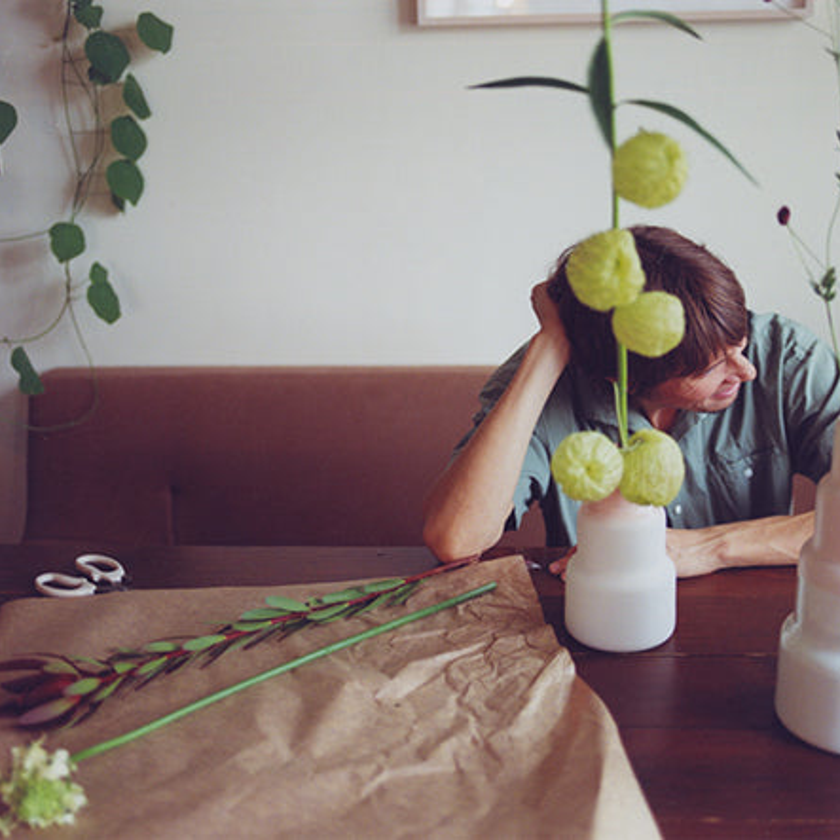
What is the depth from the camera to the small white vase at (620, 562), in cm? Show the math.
Opposite edges: (617, 491), (617, 653)
Physical span across the view ≈ 15.8 cm
Span in pixels = 653 − 491 = 162 px
Focal length ≈ 980 px
Depth = focal length × physical span / span in pixels = 980 × 15.8 / 162 = 95.6 cm
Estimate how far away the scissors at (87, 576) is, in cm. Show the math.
Opposite edges: (33, 586), (124, 566)
Physical span across the view ≈ 11.1 cm
Span in pixels = √((124 − 33)² + (586 − 566)²) = 93 px
Depth = focal length × physical span / span in pixels = 980 × 11.1 / 93 = 117.0 cm
